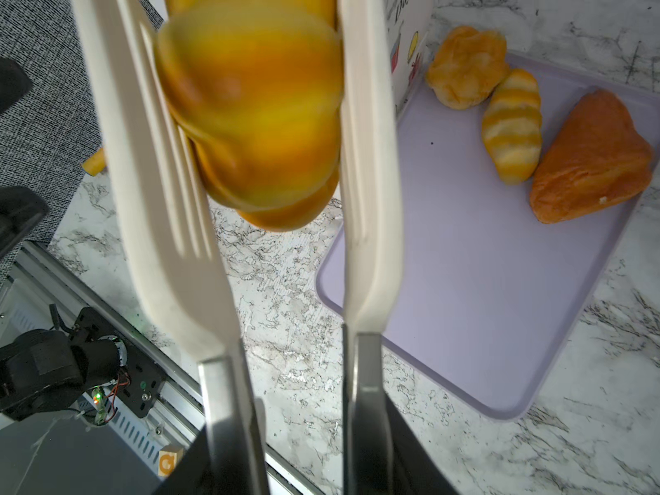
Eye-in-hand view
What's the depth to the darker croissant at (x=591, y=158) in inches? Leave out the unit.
11.8
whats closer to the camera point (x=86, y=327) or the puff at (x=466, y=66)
puff at (x=466, y=66)
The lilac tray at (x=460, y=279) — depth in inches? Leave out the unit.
13.7
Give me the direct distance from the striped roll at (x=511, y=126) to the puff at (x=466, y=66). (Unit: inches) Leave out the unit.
3.3
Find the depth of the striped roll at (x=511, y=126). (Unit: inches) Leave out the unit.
12.8
